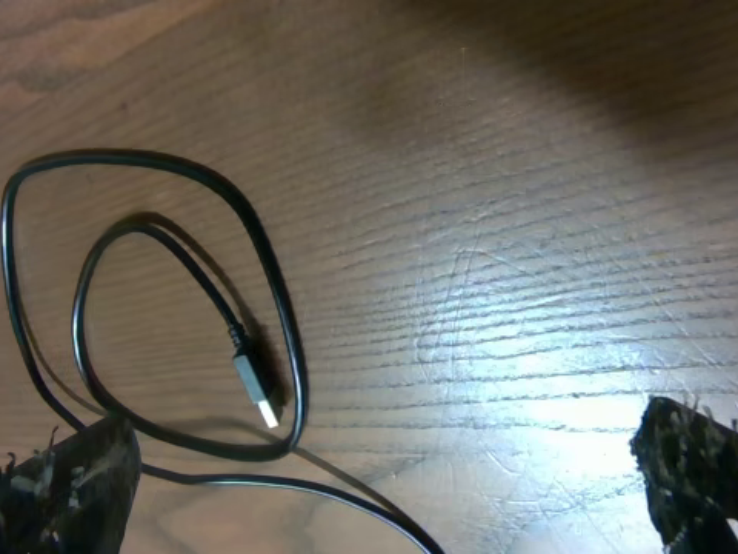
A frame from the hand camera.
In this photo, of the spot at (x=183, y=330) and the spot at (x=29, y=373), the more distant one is the spot at (x=29, y=373).
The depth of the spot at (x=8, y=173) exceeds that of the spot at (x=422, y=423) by 1.3 inches.
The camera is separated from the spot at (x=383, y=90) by 6.1 inches.
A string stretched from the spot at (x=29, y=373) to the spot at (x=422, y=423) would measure 8.4 inches.
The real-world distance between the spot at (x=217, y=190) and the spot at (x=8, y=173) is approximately 4.6 inches.
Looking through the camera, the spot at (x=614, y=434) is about 6.5 inches away.
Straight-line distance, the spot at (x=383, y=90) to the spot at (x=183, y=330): 5.3 inches.
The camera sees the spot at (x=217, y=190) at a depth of 7.3 inches.
